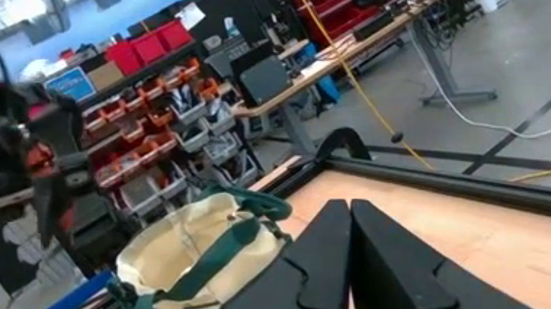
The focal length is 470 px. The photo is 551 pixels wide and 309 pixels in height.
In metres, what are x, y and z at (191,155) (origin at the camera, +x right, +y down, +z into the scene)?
(-0.430, 0.005, 2.439)

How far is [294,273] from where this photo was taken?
0.228ft

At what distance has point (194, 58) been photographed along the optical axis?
7.991ft

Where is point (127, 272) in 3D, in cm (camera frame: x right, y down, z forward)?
(-14.2, 11.3, 46.0)

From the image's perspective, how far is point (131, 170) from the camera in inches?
91.40

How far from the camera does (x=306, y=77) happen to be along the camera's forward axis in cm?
251.4

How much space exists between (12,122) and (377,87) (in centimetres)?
455.1

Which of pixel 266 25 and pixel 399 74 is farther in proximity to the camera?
pixel 266 25

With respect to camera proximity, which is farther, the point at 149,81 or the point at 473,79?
the point at 473,79

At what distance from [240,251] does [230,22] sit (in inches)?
200.91

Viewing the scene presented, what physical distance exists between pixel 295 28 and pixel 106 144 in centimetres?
341.9

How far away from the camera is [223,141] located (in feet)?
7.984

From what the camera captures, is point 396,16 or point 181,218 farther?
point 396,16

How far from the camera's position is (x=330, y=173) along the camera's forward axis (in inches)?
32.09

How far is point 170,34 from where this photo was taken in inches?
93.92

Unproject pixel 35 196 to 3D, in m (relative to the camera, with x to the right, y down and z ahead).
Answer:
(-0.255, 0.044, 0.511)

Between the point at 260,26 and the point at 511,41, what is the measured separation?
8.705 feet

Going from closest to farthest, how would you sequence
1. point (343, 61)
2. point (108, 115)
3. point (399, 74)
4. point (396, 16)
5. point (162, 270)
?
point (162, 270)
point (108, 115)
point (343, 61)
point (396, 16)
point (399, 74)

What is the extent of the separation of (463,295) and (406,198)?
55.4cm

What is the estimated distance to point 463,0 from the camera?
4889 mm

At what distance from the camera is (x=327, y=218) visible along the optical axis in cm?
9.3

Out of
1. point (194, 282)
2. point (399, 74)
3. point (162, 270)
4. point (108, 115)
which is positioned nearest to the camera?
point (194, 282)

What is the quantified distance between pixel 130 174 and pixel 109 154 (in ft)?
0.511
